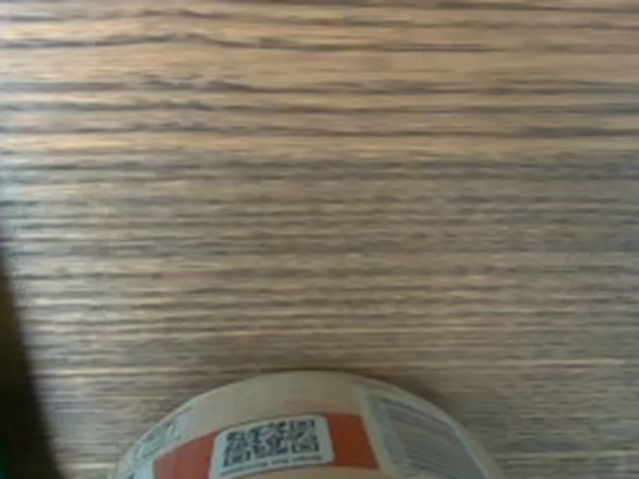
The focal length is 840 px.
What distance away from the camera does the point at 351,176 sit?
124mm

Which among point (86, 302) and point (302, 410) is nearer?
point (302, 410)

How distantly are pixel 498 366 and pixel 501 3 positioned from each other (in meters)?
0.054

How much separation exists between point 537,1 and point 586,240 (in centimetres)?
3.6

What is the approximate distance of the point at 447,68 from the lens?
122 millimetres

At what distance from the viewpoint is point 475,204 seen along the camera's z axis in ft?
0.409

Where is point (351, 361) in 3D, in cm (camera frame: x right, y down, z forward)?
(0.5, 1.9, 12.6)

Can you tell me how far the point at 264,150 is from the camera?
0.402 feet

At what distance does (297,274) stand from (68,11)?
0.161 feet

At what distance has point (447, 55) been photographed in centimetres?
12.2

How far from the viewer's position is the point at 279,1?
121 millimetres

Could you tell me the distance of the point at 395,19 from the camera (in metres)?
0.121

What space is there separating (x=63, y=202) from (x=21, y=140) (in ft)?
0.034

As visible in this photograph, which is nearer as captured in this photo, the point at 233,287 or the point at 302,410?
the point at 302,410

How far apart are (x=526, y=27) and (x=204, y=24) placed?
0.152 ft

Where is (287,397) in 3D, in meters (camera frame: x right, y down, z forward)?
(-0.004, 0.021, 0.110)

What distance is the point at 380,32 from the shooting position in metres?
0.121

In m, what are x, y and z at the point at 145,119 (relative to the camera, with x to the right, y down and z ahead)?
(-0.025, -0.017, 0.122)

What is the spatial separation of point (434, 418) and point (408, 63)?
5.1cm

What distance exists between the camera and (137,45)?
121 millimetres
